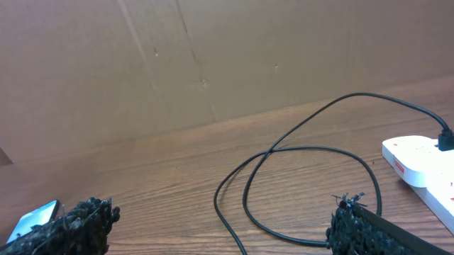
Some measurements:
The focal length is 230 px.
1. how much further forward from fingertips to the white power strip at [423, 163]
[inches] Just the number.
5.9
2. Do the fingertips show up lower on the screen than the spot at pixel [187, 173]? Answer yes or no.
yes
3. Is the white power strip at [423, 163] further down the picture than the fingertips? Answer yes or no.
no
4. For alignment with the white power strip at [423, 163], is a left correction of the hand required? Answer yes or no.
no
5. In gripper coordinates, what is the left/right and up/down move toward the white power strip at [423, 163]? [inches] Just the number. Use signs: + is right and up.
(8.9, -3.0)
